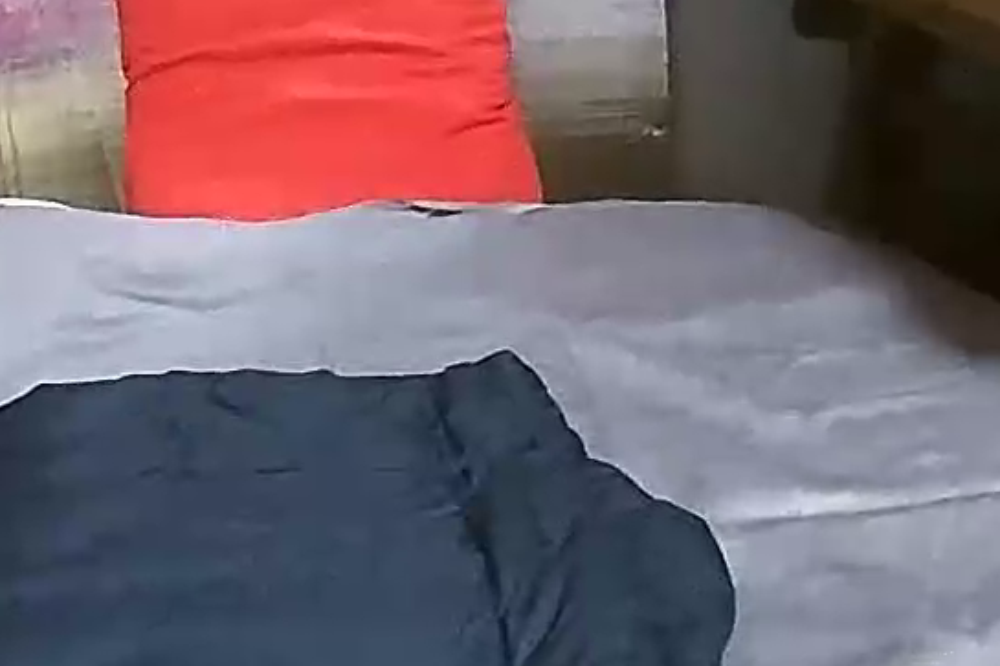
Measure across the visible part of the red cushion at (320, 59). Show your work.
Actual size ≈ 38.9 cm
Edges: (124, 75), (507, 45)
Apparent size = √((507 - 124)² + (75 - 45)²) = 384 px
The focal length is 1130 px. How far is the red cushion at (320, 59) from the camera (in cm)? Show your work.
Distance = focal length · actual size / apparent size = 1130 · 38.9 / 384 = 114.5 cm
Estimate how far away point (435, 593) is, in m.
0.439
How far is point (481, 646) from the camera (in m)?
0.413
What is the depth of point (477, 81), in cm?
106.7
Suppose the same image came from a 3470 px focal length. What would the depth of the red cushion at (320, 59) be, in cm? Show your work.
Distance = focal length · actual size / apparent size = 3470 · 38.9 / 384 = 351.5 cm
